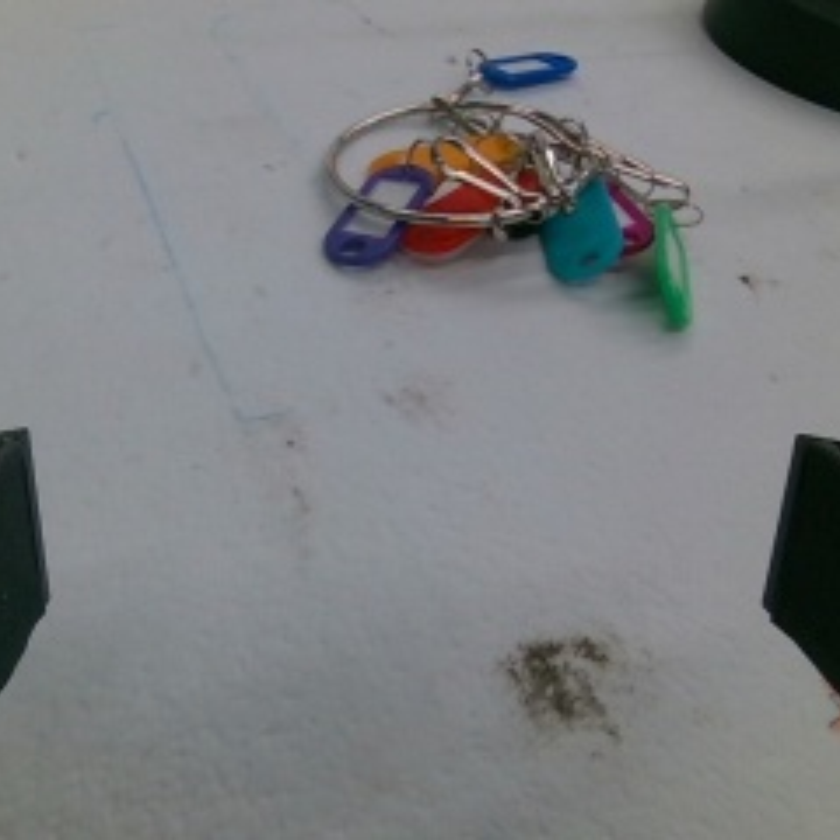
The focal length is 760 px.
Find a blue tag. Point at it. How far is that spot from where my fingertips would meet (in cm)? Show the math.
Where the fingertips would meet: pixel (394, 470), depth ≈ 11.4 cm
Blue tag: pixel (579, 236), depth ≈ 22.8 cm
Ahead = object depth − fingertip depth = 22.8 − 11.4 = 11.4 cm
Right of the fingertips ≈ 6.5 cm
Down from the fingertips ≈ -6.3 cm
Straight-line distance = √(ahead² + right² + down²) = √(11.4² + 6.5² + (-6.3)²) = 14.6 cm
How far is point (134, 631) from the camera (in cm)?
14.4
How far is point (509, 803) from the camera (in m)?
0.131
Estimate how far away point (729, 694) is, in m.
0.148
